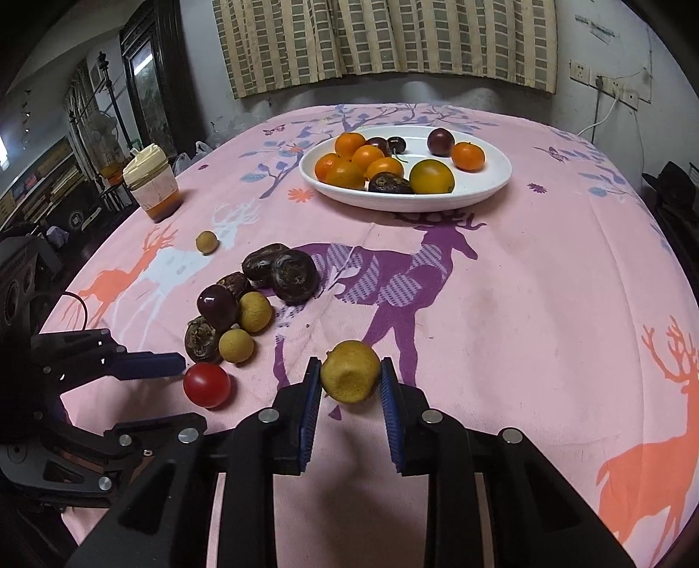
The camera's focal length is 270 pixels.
Q: If a caption for this image read 'the orange at column 467, row 156 is on the left, the dark wrinkled fruit at column 295, row 275 is on the right', would the caption contain an error?
A: yes
Q: If a robot mixed up left and right and fetched what it thought was the left one of the dark wrinkled fruit at column 295, row 275 and the orange at column 467, row 156 in this image, which would it bring, the dark wrinkled fruit at column 295, row 275 or the orange at column 467, row 156?
A: the orange
Q: A list sorted from nearest to farthest from the camera puts the orange at column 467, row 156 before the dark wrinkled fruit at column 295, row 275. Is that order correct or wrong?
A: wrong
Q: Would the pink deer-print cloth at column 542, row 308 appear on the right or left if this photo were shown unmirrored?
A: right
Q: With two side-by-side cameras at this spot, which would have the bigger pixel offset between views: the orange at column 467, row 156 or the dark wrinkled fruit at column 295, row 275?
A: the dark wrinkled fruit
